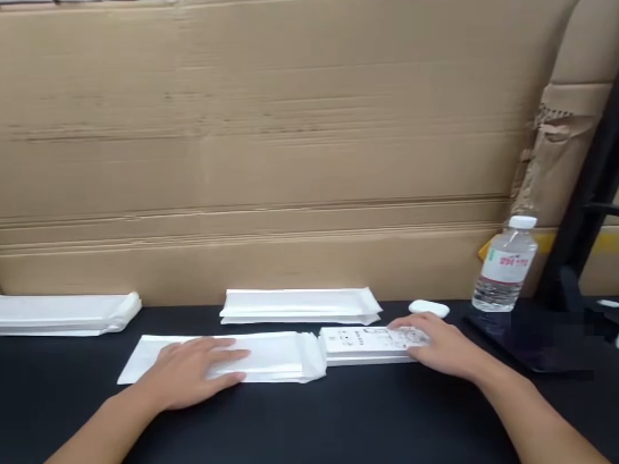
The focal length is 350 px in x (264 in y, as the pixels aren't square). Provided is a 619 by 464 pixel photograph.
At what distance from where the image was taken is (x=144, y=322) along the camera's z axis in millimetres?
533

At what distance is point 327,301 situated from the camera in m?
0.57

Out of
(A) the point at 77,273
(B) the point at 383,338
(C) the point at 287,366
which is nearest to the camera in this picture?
(C) the point at 287,366

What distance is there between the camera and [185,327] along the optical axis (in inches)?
20.28

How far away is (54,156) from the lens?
508 millimetres

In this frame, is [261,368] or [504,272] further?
[504,272]

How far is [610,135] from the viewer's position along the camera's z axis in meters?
0.58

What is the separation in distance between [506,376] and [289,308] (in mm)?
305

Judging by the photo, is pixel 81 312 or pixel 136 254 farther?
pixel 136 254

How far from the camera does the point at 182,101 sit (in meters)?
0.51

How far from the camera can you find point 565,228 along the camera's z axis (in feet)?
2.11

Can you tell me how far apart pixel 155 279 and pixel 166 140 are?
12.39 inches

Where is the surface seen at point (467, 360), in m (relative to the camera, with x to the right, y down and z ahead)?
(0.166, 0.182, 0.381)

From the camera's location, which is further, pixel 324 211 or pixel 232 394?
pixel 324 211

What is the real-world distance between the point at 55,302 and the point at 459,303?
698mm

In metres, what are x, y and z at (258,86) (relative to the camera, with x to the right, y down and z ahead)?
(-0.076, -0.269, 0.520)

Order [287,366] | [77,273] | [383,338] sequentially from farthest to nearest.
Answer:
[77,273]
[383,338]
[287,366]

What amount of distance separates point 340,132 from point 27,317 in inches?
24.71

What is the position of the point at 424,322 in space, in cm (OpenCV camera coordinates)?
(14.8, 15.8, 46.6)

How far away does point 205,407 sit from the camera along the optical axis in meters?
0.36

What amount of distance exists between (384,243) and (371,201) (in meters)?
0.10

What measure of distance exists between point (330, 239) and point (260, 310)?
203 millimetres

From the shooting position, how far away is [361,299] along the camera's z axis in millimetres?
584
